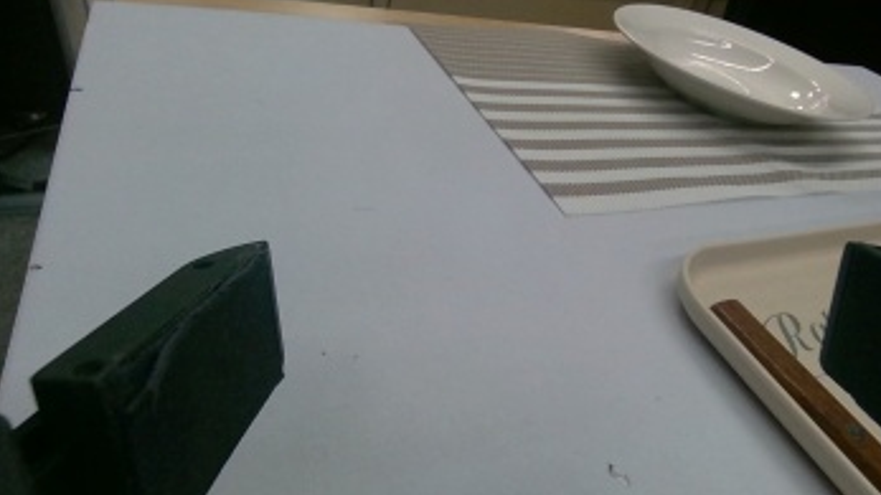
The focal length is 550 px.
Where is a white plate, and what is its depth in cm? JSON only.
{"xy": [737, 72], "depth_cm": 49.9}
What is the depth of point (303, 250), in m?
0.208
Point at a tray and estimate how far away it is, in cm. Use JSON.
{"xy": [775, 272], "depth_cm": 26.3}
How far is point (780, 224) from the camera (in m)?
0.314
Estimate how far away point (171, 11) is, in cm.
34.5
